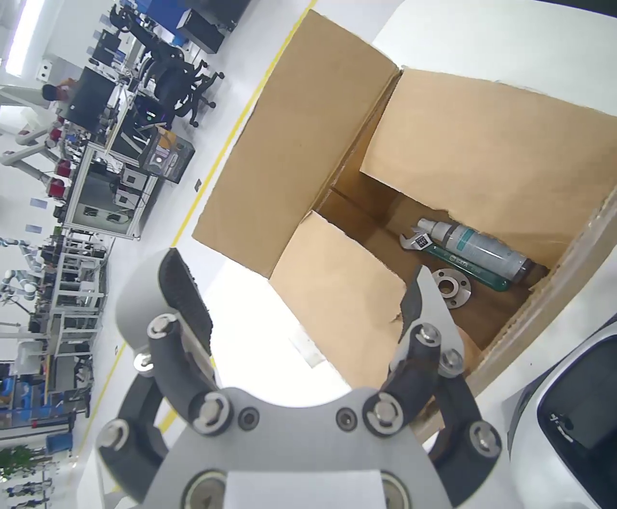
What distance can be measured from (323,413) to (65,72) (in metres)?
7.488

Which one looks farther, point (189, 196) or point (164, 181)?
point (164, 181)

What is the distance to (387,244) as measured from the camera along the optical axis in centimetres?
37.9

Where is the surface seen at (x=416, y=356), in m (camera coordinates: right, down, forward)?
(0.039, 0.034, 0.077)

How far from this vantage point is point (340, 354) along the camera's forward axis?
0.240m

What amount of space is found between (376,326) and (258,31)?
10.024 feet

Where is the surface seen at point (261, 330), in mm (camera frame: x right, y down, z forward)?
(-94, 176, 549)

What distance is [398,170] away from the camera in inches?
9.97

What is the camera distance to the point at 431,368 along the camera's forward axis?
0.240 ft

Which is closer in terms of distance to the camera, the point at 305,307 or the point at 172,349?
the point at 172,349

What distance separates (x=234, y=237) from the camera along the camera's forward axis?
32.4 centimetres

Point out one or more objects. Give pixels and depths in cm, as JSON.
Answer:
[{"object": "round metal flange", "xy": [451, 287], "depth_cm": 31.4}, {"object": "green-handled wrench", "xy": [481, 276], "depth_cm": 28.7}, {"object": "spray bottle", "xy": [475, 247], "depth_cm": 28.5}]

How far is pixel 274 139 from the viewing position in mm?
286

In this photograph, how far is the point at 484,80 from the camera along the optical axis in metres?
0.194

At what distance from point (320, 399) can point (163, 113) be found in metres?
4.089

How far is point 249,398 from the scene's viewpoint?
0.063 meters

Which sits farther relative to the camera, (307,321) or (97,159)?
(97,159)

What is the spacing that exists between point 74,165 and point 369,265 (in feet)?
14.334
